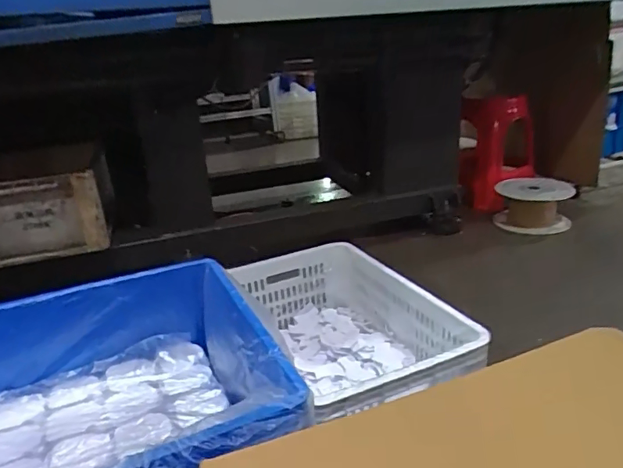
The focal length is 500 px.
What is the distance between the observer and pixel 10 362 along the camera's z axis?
1.00 meters

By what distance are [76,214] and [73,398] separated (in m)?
0.85

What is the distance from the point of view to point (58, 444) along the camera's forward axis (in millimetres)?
852

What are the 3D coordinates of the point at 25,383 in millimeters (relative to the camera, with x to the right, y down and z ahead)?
(-580, 302, 1012)

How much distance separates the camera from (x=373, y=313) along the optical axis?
1.16 metres

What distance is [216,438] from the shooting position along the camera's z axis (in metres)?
0.59

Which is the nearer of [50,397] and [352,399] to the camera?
[352,399]

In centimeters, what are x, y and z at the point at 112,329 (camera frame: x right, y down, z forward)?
(-42.0, 20.0, 105.2)

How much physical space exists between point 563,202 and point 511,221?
0.682 feet

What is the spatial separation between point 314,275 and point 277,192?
1288mm

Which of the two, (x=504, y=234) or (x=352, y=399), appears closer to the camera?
(x=352, y=399)

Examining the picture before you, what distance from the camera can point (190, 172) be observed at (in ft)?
7.58

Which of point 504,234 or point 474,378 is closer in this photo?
point 474,378

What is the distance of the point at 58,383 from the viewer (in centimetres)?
101.4

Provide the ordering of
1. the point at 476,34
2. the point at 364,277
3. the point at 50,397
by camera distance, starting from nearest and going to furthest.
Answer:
the point at 50,397, the point at 364,277, the point at 476,34

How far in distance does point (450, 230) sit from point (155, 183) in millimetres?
1337

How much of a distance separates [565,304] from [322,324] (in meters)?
0.88

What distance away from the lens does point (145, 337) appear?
1.07 m

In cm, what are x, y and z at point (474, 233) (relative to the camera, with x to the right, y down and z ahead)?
(59.3, -0.1, 182.3)

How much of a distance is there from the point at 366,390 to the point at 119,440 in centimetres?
43.6

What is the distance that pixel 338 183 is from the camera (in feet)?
8.02

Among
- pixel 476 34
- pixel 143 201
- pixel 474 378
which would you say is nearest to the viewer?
pixel 474 378

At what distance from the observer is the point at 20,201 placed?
1577 millimetres
